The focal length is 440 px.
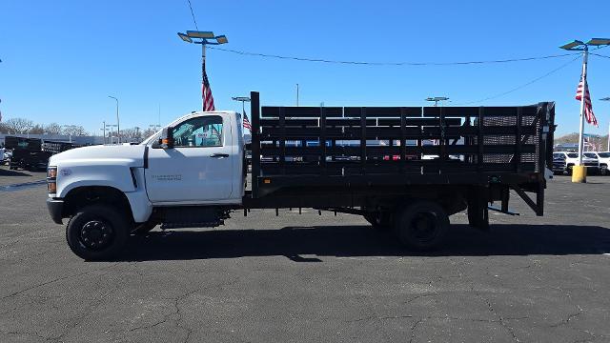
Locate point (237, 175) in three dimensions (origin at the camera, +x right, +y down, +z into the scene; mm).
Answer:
(-1073, 68, 6969)

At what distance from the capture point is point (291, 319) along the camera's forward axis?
14.7 ft

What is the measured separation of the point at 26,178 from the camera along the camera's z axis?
26.6 meters

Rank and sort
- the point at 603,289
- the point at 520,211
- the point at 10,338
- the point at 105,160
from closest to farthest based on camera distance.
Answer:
the point at 10,338
the point at 603,289
the point at 105,160
the point at 520,211

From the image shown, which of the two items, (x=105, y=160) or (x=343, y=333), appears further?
(x=105, y=160)

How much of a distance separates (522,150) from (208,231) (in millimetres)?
6215

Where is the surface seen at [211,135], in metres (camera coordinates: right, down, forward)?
(-1.52, -0.58, 7.08)

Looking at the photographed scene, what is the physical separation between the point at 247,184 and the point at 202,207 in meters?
0.97

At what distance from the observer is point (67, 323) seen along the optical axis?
4387 millimetres

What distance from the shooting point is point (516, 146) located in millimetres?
7309

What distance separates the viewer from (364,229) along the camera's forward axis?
30.8 feet

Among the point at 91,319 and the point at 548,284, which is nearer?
the point at 91,319

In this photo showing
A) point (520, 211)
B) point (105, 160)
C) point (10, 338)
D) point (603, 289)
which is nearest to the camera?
point (10, 338)

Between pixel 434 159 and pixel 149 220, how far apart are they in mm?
4899

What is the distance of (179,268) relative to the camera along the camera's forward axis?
20.9 ft

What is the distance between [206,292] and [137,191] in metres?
2.31

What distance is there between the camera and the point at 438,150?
7293 mm

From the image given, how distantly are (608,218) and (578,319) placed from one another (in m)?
8.32

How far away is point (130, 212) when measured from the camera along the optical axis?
7051mm

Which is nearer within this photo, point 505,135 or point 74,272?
point 74,272

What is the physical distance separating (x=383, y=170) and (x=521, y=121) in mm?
2466

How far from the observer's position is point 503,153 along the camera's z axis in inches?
289

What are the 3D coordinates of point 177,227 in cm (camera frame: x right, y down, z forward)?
(-199, 87, 684)
